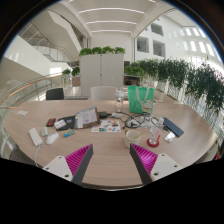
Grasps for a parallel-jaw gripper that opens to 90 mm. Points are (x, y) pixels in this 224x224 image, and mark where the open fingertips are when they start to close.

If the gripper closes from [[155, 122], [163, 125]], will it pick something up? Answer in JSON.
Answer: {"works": true}

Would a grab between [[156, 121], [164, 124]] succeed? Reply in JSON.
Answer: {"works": true}

